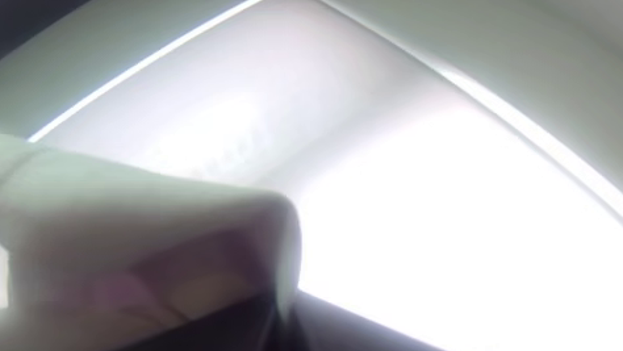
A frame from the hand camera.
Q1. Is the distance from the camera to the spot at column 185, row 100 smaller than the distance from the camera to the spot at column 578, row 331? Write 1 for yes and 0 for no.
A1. 0

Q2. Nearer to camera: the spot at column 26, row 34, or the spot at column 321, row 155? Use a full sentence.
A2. Looking at the spot at column 26, row 34 and the spot at column 321, row 155, the camera sits closer to the spot at column 321, row 155.

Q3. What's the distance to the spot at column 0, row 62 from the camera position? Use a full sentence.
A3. The camera is separated from the spot at column 0, row 62 by 51 inches.

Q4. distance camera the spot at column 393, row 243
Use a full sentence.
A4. The distance between the lens and the spot at column 393, row 243 is 30 inches.

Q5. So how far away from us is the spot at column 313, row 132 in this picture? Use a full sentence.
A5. The estimated depth of the spot at column 313, row 132 from the camera is 36 inches.

